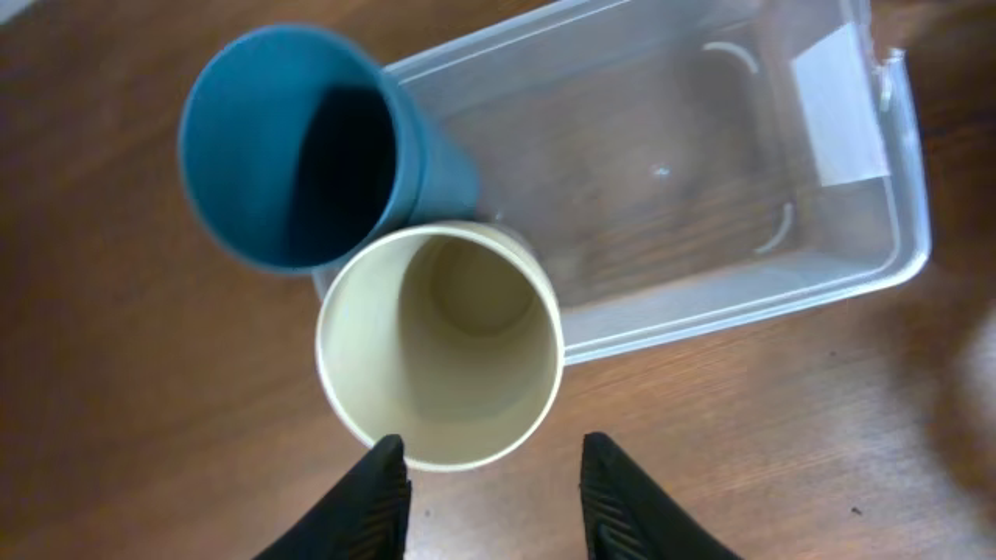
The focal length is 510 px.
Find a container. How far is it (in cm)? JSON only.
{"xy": [687, 133], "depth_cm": 34.9}
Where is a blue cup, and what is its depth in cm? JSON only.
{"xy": [319, 165], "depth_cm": 26.7}
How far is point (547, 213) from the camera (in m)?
0.372
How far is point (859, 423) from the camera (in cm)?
35.0
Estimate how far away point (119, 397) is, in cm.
45.9
